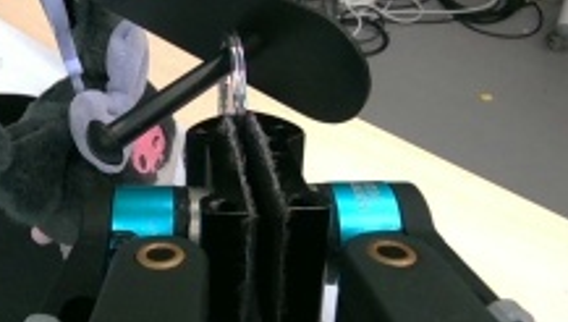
Input: what depth is the surface at (425, 48) at
I need it in centimeters. A rough figure will do.
Output: 142
Input: distance from the surface at (137, 51) to the surface at (9, 252) in centimeters? A rough figure will do.
Output: 17
Input: If I'm looking through this camera, how far away is the surface at (137, 51) in centimeters? A rough figure will do.
Output: 17
Input: From where this photo was taken, how far away is the surface at (9, 252) in centimeters? A rough figure will do.
Output: 29
Input: How far away from the viewer does the surface at (480, 150) sit in centimeters? A rough figure will do.
Output: 123
Input: depth from camera for the surface at (40, 189)
I need it in centimeters. A rough figure will do.
Output: 15
Input: What is the depth value of the surface at (98, 221) in centimeters? A rough figure will do.
Output: 8
